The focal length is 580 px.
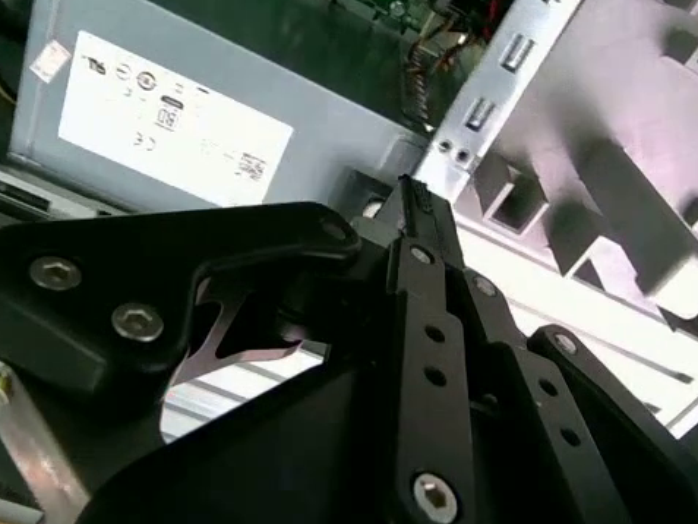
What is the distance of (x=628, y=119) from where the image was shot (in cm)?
34.5

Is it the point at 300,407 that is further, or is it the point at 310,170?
the point at 310,170

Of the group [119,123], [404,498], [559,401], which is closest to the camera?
[404,498]

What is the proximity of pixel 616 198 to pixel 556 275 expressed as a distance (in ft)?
0.362

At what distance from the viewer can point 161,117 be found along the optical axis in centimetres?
21.1

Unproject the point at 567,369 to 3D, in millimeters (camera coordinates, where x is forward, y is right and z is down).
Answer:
(113, 43, 21)

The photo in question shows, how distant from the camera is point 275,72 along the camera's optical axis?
199 mm

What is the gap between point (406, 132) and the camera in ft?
0.676

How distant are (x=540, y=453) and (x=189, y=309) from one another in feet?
0.177

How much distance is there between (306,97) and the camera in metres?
0.203

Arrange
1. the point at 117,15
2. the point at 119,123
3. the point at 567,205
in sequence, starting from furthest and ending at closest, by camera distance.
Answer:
the point at 567,205
the point at 119,123
the point at 117,15

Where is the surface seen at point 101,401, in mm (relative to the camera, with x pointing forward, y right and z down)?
(75, -31, 18)

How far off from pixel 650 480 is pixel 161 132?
0.188 metres

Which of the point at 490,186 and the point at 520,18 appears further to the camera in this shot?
the point at 490,186

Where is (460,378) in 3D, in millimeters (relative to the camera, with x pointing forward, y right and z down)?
(88, 17, 18)

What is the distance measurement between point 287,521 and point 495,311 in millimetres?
70

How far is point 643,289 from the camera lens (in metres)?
0.256

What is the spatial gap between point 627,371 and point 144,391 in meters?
0.467

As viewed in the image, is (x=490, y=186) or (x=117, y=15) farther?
(x=490, y=186)

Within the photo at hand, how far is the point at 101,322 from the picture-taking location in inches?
2.96

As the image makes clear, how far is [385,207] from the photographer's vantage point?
0.539ft

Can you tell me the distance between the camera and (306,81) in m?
0.199

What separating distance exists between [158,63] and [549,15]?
12.9 cm
